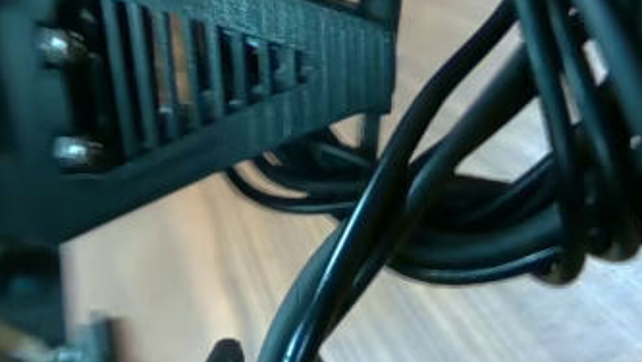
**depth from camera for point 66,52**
It's about 10.5 centimeters away.

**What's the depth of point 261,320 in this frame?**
It's about 36.2 centimeters away.

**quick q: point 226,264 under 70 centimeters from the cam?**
Yes.

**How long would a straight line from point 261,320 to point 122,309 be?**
That's roughly 17.3 centimeters.

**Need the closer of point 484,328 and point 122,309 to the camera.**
Point 484,328, I think.

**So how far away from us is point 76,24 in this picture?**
Maybe 10.6 centimeters.

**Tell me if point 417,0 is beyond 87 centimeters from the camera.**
No.

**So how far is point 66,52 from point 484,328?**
About 21.0 centimeters apart.

